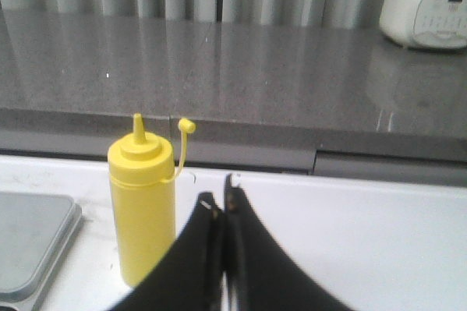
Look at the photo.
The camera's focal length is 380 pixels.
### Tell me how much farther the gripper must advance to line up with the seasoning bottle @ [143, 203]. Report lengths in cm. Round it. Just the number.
21

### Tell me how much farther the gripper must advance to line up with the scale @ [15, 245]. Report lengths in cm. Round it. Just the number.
24

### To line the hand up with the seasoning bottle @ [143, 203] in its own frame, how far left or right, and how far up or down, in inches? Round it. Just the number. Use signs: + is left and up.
(3, -5)

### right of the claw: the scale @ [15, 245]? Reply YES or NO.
NO

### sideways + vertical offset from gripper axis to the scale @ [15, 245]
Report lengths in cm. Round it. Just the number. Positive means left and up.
(22, -20)

